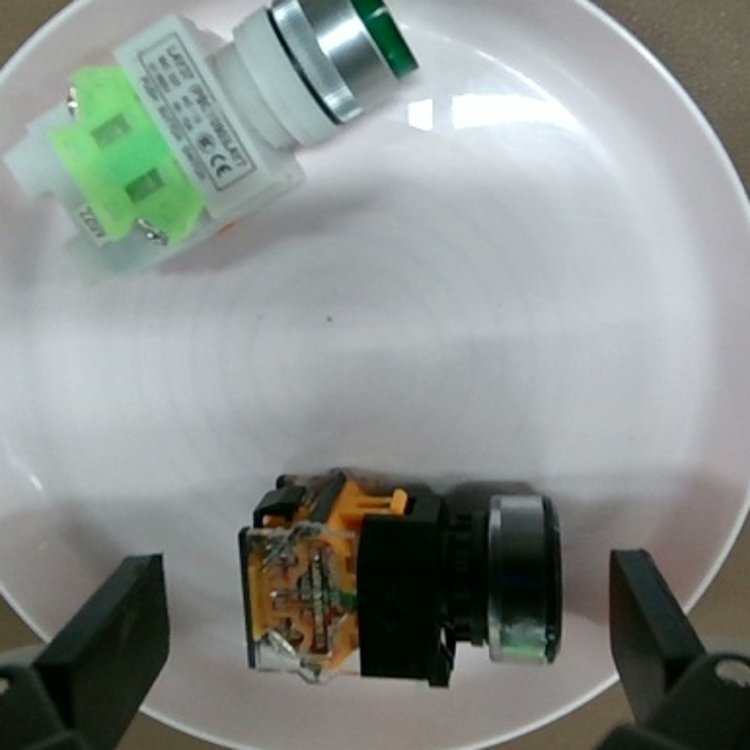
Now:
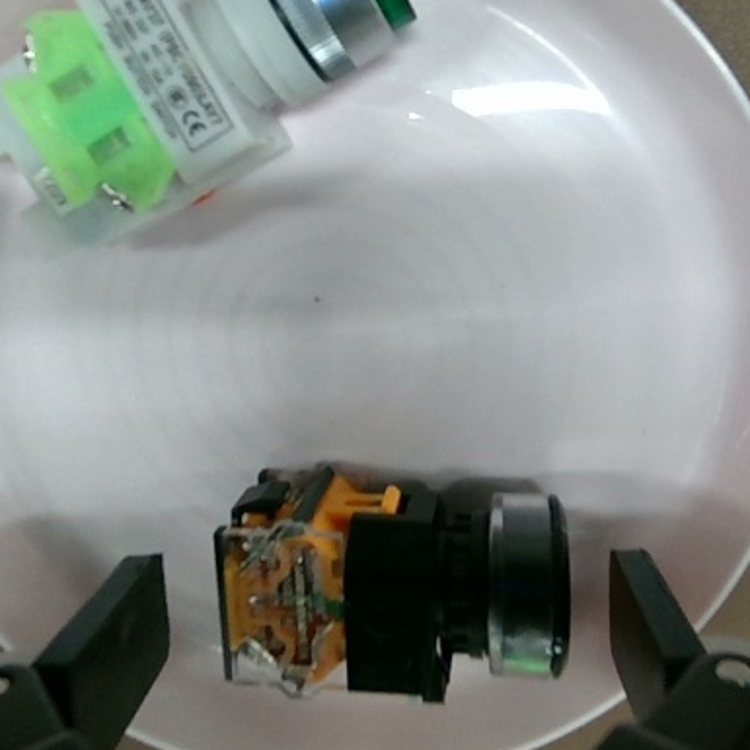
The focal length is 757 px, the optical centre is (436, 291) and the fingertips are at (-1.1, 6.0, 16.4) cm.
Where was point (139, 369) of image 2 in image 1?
[166, 384]
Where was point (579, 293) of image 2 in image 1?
[569, 311]
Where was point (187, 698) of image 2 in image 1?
[214, 686]
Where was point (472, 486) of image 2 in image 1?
[473, 488]
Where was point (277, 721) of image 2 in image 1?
[296, 705]
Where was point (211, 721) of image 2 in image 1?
[235, 707]
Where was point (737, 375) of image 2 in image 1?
[714, 383]
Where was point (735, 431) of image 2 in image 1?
[714, 435]
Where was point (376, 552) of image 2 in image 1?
[386, 549]
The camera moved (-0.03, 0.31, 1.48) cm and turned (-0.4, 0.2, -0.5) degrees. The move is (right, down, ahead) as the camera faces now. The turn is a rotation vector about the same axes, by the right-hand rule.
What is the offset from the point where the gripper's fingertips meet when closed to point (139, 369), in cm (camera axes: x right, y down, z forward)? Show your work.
Match in image 1: (166, 384)
Lens distortion: small
Without the rotation = (166, 384) rotated by (0.4, -0.2, 0.5) degrees = (162, 376)
Parallax in x = 162 - 139 = 23 px
Pixels from centre = 162 - 436 = -274 px
Depth = (focal length × move right - pixels from centre × move ahead) / parallax = (757 × (-0.03) - (-274) × 1.48) / 23 = (-22.71 - (-405.52)) / 23 = 382.81 / 23 = 16.6 cm
Right of the camera = (x - centre x) × depth / focal length = (139 - 436) × 16.6 / 757 = -6.5 cm
Down from the camera = (y - centre y) × depth / focal length = (369 - 291) × 16.6 / 757 = 1.7 cm
From the fingertips = (right, down, depth) - fingertips = (-6.5, 1.7, 16.6) - (-1.1, 6.0, 16.4) = (-5.4, -4.3, 0.2) cm
Would the fingertips close on that exact spot? no
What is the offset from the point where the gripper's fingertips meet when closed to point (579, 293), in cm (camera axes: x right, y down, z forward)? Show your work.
Match in image 1: (569, 311)
Lens distortion: small
Without the rotation = (569, 311) rotated by (0.4, -0.2, 0.5) degrees = (566, 307)
Parallax in y = 307 - 293 = 14 px
Pixels from centre = 307 - 291 = 16 px
Depth = (focal length × move down - pixels from centre × move ahead) / parallax = (757 × 0.31 - 16 × 1.48) / 14 = (234.67 - 23.68) / 14 = 210.99 / 14 = 15.1 cm
Right of the camera = (x - centre x) × depth / focal length = (579 - 436) × 15.1 / 757 = 2.9 cm
Down from the camera = (y - centre y) × depth / focal length = (293 - 291) × 15.1 / 757 = 0.0 cm
From the fingertips = (right, down, depth) - fingertips = (2.9, 0.0, 15.1) - (-1.1, 6.0, 16.4) = (4.0, -6.0, -1.3) cm
Would the fingertips close on that exact spot? no
